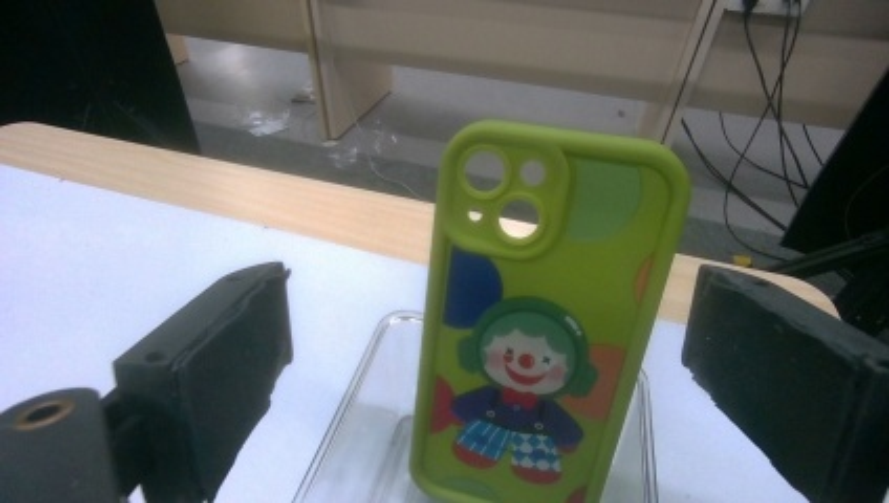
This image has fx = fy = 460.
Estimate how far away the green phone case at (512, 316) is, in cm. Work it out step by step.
True size ≈ 7.6 cm
Endpoints: (425, 304), (648, 335)
Size in pixels = √((648 − 425)² + (335 − 304)²) = 225 px
Depth = focal length × true size ÷ size in pixels = 460 × 7.6 ÷ 225 = 15.5 cm
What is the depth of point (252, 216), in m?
0.379
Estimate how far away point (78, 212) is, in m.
0.346
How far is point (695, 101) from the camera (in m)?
1.358
